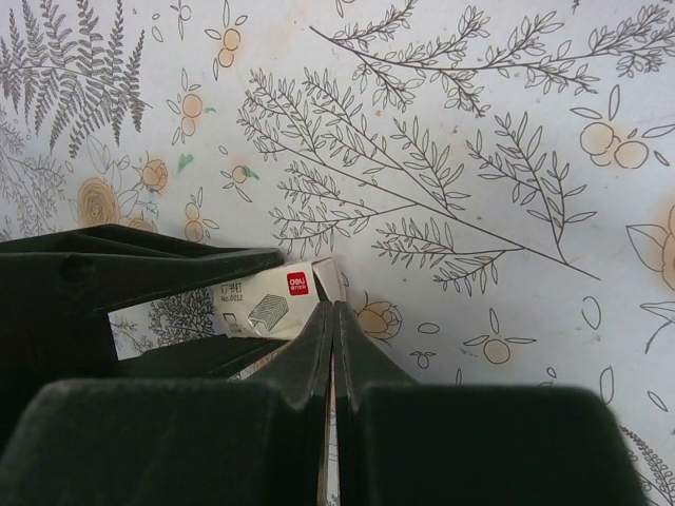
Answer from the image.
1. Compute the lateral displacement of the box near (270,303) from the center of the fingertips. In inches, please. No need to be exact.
Around 1 in left.
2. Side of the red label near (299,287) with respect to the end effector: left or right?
Left for the red label near (299,287).
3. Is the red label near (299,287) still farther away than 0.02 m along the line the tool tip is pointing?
no
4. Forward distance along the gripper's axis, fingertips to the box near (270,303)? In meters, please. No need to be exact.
Around 0.01 m to go.
